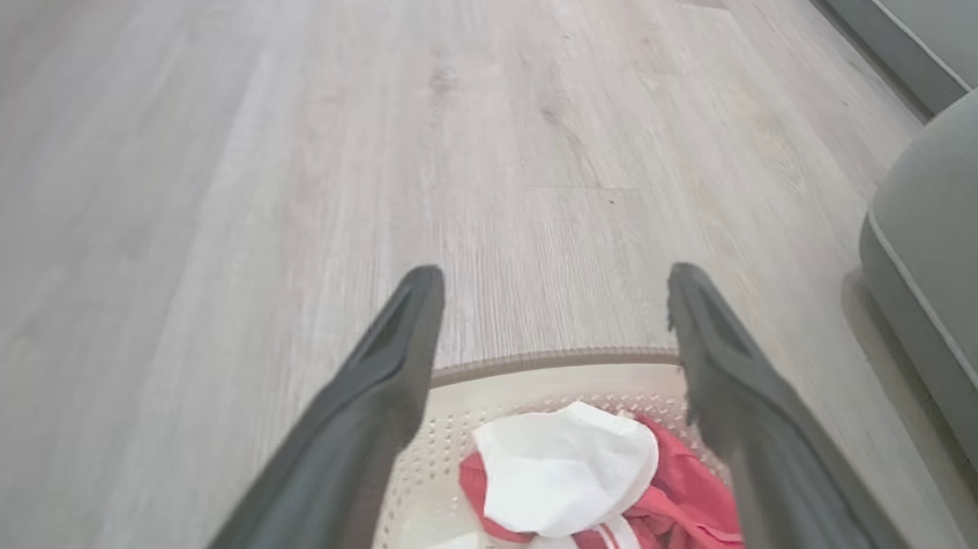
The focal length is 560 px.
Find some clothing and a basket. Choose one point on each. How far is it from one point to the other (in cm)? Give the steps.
Clothing: pixel (599, 518), depth ~ 40.5 cm
Basket: pixel (540, 366), depth ~ 41.5 cm
Offset across the image ~ 11.7 cm
Depth offset = 41.5 - 40.5 = 1.0 cm
Distance = sqrt(offset across the image**2 + depth offset**2) = sqrt(11.7**2 + 1.0**2) = 11.7 cm
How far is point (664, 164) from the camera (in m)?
0.85
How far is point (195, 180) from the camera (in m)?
0.66
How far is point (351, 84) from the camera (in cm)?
83.6
